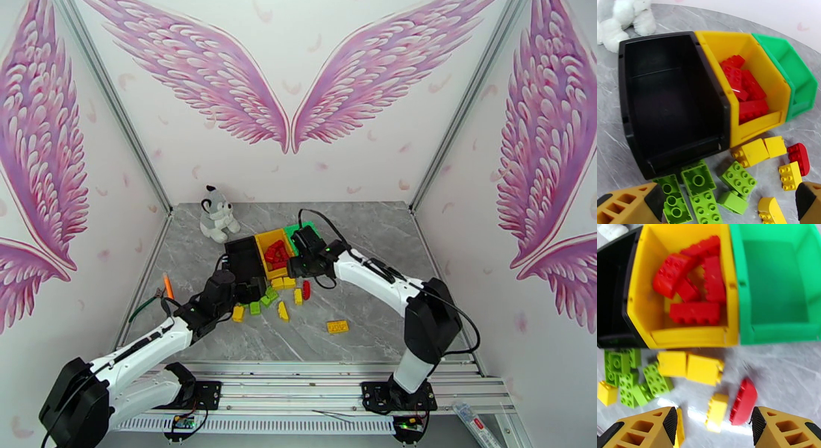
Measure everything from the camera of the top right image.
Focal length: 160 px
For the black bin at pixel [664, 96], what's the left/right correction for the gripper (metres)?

left 0.106

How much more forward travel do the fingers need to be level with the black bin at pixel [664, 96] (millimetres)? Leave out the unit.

162

